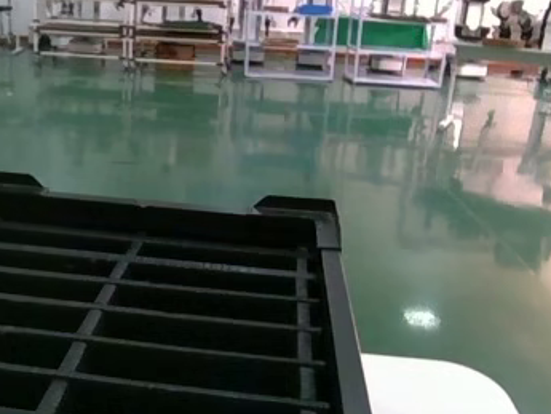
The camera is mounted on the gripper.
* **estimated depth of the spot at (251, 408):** 35.2 centimetres
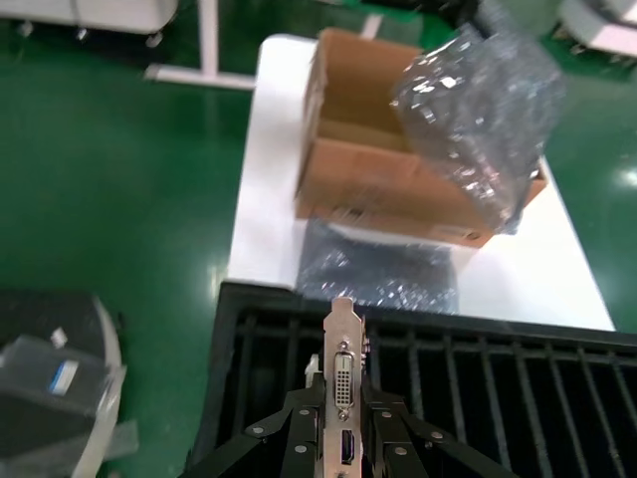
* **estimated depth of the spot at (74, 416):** 83.2 centimetres
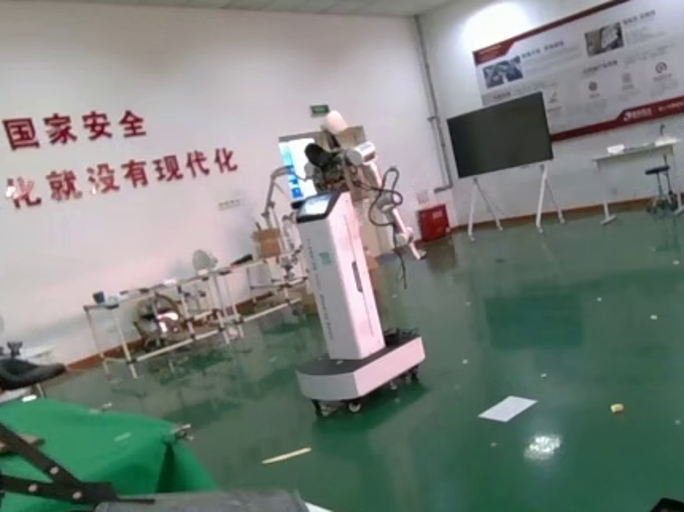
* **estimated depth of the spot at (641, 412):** 253.5 centimetres
